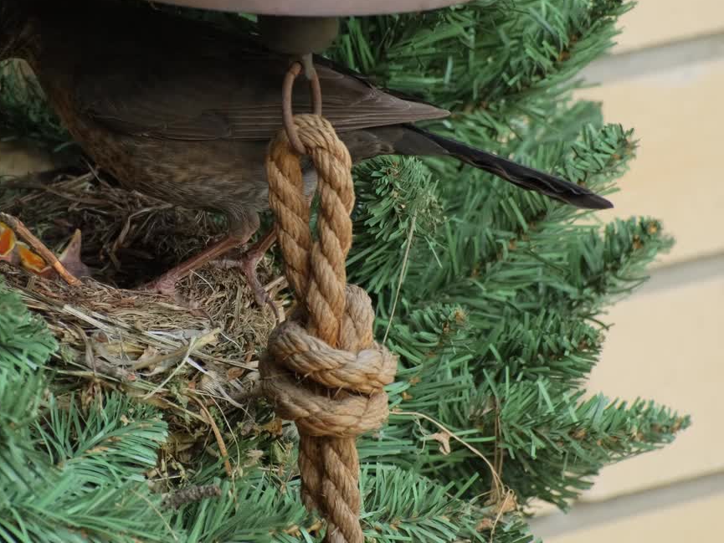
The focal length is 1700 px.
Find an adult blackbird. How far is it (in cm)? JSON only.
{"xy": [191, 103], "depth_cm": 70.7}
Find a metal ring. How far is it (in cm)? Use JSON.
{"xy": [288, 104], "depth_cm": 53.9}
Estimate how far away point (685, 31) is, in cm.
90.8
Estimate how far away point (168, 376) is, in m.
0.648
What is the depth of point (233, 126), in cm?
69.6
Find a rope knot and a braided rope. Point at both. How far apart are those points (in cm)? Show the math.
Rope knot: pixel (330, 375), depth ≈ 53.9 cm
Braided rope: pixel (333, 333), depth ≈ 54.0 cm
Gap in the image plane ≈ 1.3 cm
Depth gap = 54.0 - 53.9 = 0.1 cm
Distance = sqrt(gap in the image plane^2 + depth gap^2) = sqrt(1.3^2 + 0.1^2) = 1.3 cm
